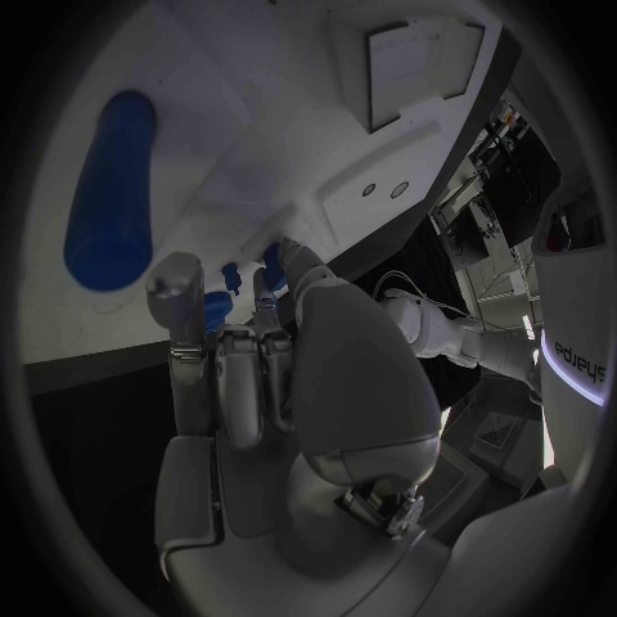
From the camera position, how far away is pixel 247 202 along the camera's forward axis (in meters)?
0.090

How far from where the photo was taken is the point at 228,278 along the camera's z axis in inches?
5.35

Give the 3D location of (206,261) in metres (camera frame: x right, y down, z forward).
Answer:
(-0.072, -0.027, 0.114)

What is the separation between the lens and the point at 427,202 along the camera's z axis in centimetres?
25.4

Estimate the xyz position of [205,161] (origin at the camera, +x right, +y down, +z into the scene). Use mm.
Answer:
(-39, -47, 53)

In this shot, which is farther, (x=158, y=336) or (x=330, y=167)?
(x=158, y=336)

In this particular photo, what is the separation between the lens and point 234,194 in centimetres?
8.1

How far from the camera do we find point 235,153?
6.0 cm

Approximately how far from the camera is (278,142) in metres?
0.067

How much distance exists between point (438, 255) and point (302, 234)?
1358mm

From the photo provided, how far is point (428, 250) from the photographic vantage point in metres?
1.060

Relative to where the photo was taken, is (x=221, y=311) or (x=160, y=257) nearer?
(x=160, y=257)

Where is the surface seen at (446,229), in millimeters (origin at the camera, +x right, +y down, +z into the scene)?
(1104, -484, 1016)

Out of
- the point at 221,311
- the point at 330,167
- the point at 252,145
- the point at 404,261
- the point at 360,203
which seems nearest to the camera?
the point at 252,145

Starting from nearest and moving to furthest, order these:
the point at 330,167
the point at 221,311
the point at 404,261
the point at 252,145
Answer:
the point at 252,145
the point at 330,167
the point at 221,311
the point at 404,261

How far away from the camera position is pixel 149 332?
0.465 feet

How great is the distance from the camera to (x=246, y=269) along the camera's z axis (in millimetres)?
159

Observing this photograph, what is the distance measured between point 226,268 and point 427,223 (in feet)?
4.725

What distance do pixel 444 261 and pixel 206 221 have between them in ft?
4.755

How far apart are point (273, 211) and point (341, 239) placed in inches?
4.60

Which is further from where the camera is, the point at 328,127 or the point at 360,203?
the point at 360,203

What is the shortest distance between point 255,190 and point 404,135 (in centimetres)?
10.9

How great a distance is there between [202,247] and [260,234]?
0.042 metres
